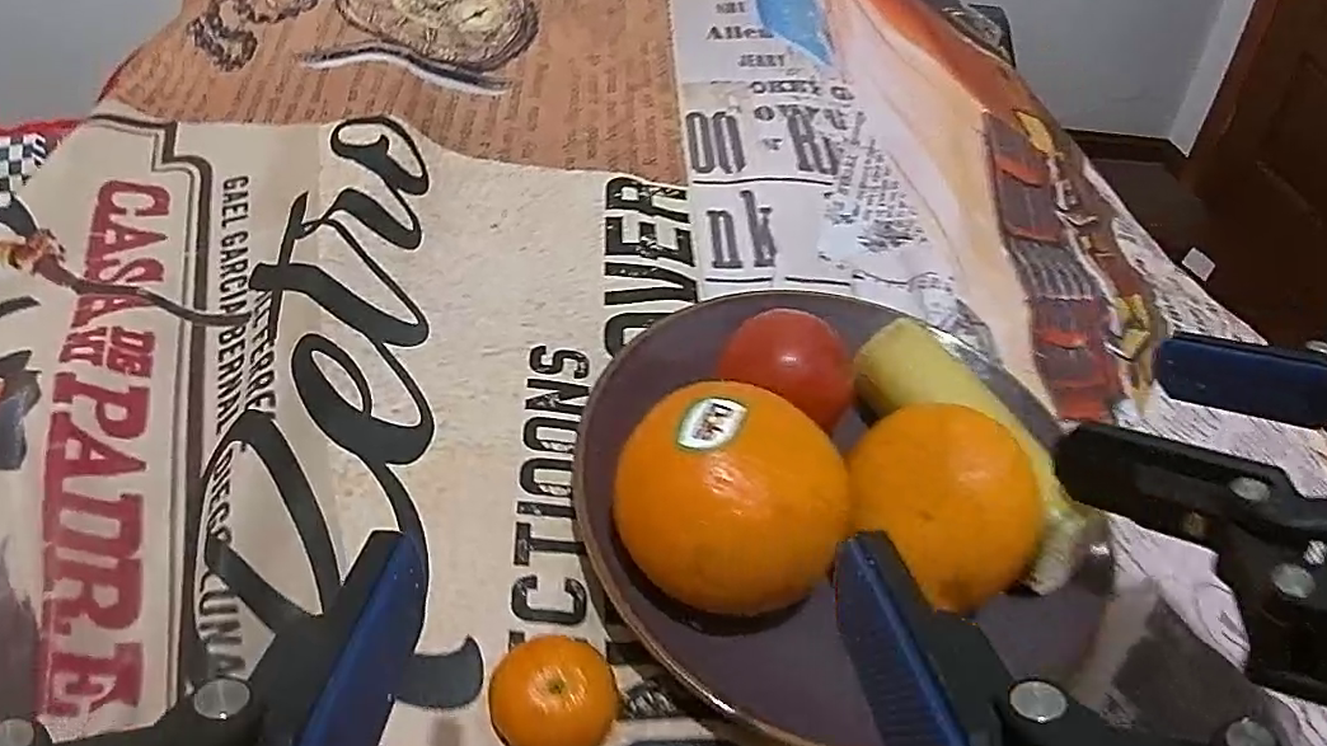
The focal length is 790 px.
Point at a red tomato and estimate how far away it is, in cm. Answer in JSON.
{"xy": [786, 365], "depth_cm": 25.0}
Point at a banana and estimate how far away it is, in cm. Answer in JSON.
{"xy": [908, 370], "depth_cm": 27.2}
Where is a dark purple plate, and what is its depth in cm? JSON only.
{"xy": [760, 689], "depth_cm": 19.8}
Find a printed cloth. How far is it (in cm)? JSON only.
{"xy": [442, 238], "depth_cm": 33.5}
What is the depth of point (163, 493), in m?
0.225
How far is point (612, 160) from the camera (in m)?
0.394
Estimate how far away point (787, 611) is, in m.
0.228
